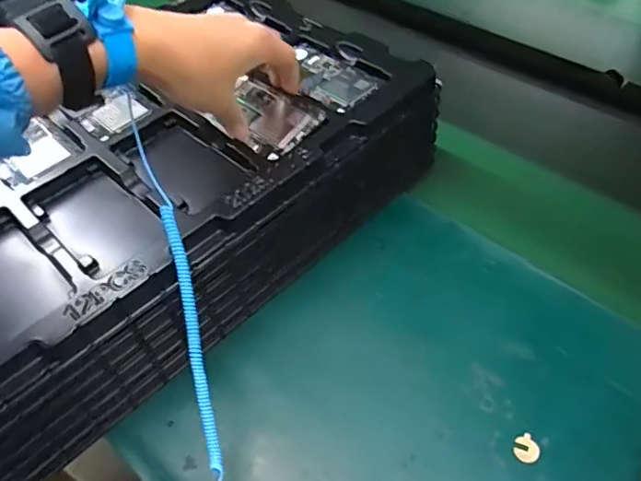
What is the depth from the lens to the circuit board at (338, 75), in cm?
54.4
